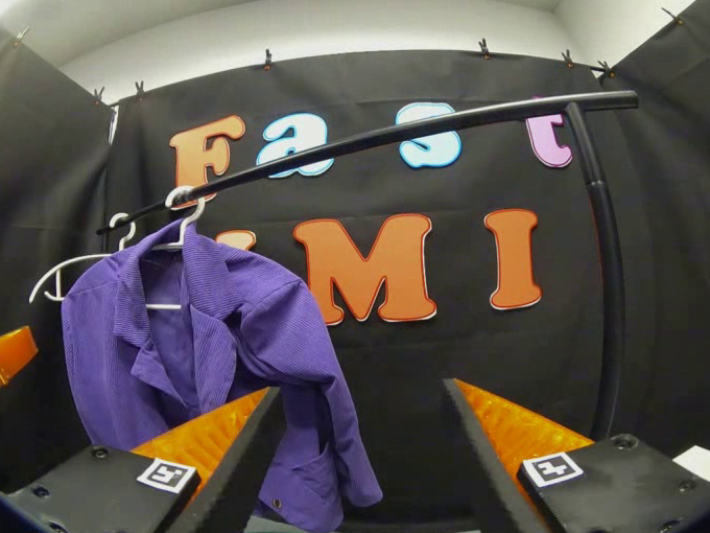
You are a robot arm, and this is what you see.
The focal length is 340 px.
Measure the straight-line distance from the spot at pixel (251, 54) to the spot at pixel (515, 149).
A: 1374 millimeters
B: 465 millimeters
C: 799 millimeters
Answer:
A: 1374 millimeters
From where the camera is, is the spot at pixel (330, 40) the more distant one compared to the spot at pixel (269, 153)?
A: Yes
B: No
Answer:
A: Yes
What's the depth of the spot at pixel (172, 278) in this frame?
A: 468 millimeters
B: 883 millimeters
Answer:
A: 468 millimeters
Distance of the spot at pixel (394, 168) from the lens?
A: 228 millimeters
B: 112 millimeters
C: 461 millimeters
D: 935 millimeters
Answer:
D: 935 millimeters
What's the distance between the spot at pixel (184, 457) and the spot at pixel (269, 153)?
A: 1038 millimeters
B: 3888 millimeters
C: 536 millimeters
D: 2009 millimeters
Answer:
A: 1038 millimeters
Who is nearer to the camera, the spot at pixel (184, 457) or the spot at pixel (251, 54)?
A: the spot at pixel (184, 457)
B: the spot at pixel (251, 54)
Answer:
A: the spot at pixel (184, 457)
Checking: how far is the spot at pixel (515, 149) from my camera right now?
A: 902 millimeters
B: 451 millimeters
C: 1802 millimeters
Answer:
A: 902 millimeters
